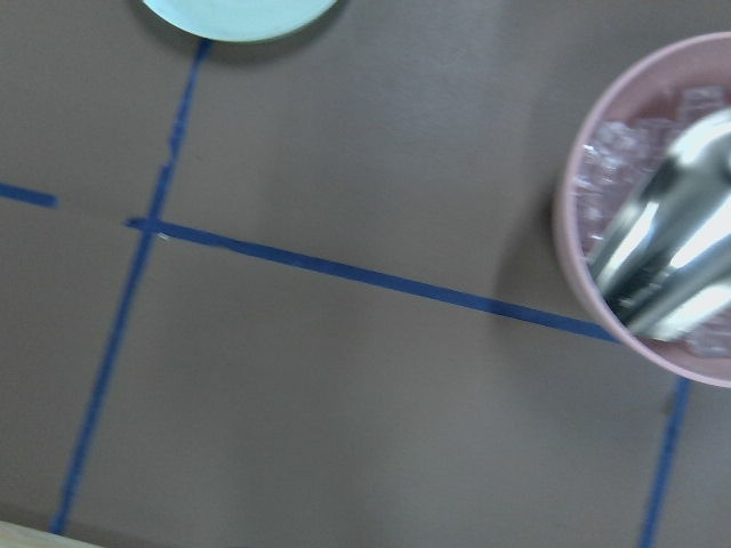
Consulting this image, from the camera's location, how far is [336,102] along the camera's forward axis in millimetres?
393

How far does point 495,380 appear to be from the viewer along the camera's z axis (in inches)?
14.94

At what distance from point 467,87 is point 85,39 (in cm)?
29.0

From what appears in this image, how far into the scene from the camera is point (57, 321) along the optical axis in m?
0.382

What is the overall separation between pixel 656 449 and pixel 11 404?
46.3cm

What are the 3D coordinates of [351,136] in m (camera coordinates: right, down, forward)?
(-0.012, -0.101, 0.391)

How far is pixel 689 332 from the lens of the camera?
13.09 inches

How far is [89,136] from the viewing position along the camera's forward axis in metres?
0.392

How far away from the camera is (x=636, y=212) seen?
1.006ft

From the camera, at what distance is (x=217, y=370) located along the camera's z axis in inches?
14.96

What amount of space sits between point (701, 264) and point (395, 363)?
202 mm

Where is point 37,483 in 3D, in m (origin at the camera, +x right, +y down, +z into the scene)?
(-0.235, 0.151, 0.375)

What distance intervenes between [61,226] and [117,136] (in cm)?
7.8

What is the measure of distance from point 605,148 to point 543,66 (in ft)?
0.295

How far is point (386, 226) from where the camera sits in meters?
0.387

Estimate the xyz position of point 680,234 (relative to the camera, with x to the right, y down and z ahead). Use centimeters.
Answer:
(18.3, -2.2, 30.8)

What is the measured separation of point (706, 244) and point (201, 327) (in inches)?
13.04

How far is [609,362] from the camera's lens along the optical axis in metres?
0.380
